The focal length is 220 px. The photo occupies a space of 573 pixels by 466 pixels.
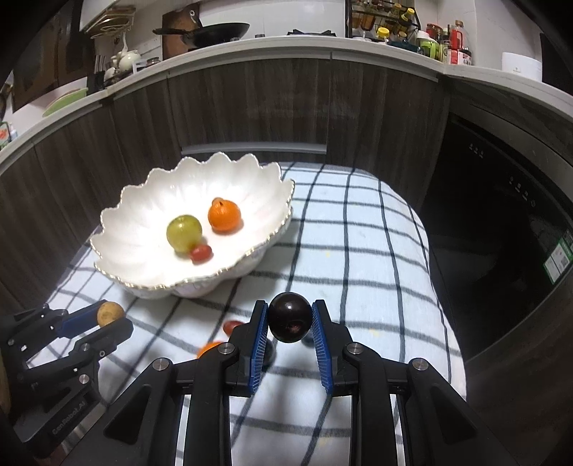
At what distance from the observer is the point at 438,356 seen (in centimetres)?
15.8

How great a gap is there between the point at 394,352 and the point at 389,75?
28.46 inches

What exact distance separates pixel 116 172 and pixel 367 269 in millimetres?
1129

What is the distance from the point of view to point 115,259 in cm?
21.6

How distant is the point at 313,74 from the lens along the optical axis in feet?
1.703

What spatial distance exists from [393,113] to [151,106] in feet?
2.946

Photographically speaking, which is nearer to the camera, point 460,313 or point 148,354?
point 148,354

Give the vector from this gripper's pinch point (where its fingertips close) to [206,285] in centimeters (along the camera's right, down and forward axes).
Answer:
(-7.5, -0.3, 5.5)

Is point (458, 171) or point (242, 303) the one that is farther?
point (458, 171)

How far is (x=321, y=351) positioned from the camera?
0.085m

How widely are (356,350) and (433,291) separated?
206mm

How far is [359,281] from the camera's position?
23.4cm

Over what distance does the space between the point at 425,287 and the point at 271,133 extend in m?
0.678

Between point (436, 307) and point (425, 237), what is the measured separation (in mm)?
131

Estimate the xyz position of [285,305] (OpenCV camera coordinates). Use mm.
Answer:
(-2, 30, 111)

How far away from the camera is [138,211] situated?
29.3 cm

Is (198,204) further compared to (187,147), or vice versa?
(187,147)

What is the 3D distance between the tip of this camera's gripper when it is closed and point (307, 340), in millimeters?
75

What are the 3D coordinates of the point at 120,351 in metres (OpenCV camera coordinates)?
(-0.184, 0.113, 0.167)

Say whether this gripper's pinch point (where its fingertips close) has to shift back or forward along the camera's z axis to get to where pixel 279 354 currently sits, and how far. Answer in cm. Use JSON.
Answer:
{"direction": "forward", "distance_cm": 5.2}

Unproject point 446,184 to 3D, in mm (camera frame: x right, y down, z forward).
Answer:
(500, -200, 551)

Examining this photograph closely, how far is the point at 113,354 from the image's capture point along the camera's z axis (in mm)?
162

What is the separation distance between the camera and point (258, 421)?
5.31 inches

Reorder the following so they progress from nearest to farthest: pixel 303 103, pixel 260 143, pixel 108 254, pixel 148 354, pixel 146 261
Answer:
pixel 148 354
pixel 108 254
pixel 146 261
pixel 303 103
pixel 260 143

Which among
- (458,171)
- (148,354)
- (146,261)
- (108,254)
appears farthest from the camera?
(458,171)

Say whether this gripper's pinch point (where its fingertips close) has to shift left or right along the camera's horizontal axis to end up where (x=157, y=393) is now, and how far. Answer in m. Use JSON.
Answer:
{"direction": "left", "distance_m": 0.043}

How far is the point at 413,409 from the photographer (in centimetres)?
4.6
